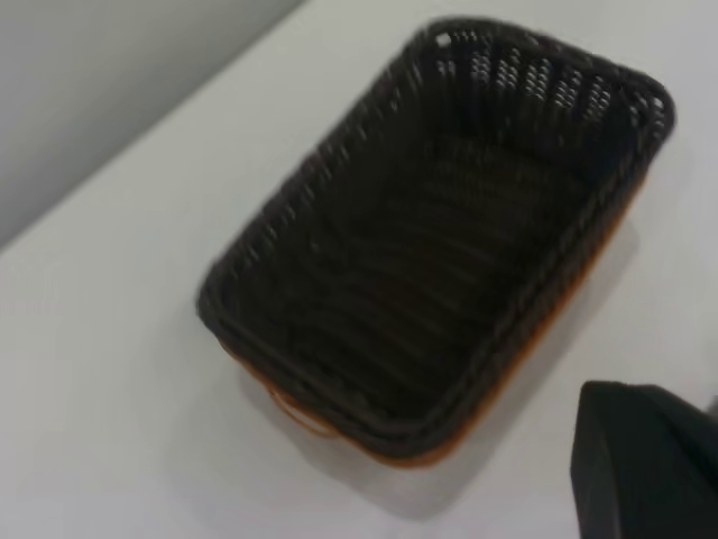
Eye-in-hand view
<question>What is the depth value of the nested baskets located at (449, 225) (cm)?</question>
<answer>~56.8 cm</answer>
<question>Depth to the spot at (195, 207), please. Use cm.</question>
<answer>~66.1 cm</answer>
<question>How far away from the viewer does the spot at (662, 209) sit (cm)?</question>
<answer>~57.4 cm</answer>
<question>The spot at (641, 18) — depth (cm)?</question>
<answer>~70.0 cm</answer>
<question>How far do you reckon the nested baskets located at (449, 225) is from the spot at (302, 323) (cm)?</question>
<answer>~14.6 cm</answer>
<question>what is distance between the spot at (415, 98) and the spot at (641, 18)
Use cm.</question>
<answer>~28.7 cm</answer>
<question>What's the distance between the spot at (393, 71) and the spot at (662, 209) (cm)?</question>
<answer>~24.9 cm</answer>
